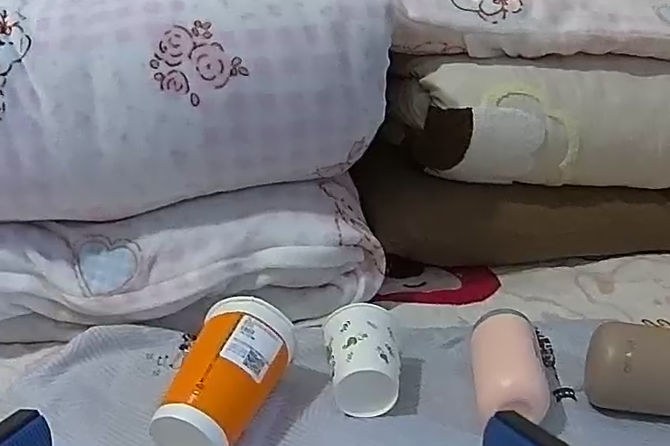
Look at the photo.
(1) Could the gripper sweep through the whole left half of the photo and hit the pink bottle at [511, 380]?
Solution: No
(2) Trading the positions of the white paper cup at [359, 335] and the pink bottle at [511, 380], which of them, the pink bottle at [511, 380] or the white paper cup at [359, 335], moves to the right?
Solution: The white paper cup
